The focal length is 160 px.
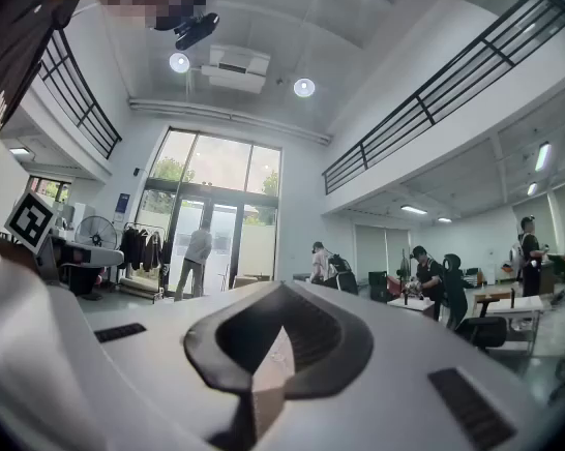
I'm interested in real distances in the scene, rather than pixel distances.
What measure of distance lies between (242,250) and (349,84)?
5.195 m

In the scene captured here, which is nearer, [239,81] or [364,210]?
[239,81]

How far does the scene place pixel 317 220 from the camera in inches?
160.98

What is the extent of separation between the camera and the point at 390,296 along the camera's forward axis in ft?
12.836

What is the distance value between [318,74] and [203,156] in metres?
3.883

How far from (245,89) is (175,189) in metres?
3.142

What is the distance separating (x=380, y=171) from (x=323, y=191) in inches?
79.35

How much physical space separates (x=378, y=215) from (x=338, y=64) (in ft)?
15.663

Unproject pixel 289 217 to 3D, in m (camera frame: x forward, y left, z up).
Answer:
(3.887, -0.169, 0.192)

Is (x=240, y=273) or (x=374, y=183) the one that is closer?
(x=374, y=183)

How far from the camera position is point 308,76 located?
3040mm

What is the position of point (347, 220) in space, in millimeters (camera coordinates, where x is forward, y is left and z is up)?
(4399, -1903, 112)

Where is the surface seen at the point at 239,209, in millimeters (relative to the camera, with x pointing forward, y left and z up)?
(3788, 1072, 389)

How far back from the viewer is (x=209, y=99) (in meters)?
3.490

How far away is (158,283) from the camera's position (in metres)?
2.759

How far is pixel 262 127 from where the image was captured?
158.08 inches

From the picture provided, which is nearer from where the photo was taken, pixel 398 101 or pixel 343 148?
pixel 398 101

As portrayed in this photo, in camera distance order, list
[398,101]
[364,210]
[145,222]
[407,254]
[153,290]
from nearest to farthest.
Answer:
[398,101] → [153,290] → [145,222] → [364,210] → [407,254]

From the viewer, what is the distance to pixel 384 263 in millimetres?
4696

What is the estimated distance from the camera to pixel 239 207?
379.3cm

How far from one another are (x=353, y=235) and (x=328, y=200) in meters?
1.422

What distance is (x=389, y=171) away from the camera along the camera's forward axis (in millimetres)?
2175

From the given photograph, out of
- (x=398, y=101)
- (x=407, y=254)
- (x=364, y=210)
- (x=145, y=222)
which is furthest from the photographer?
(x=407, y=254)
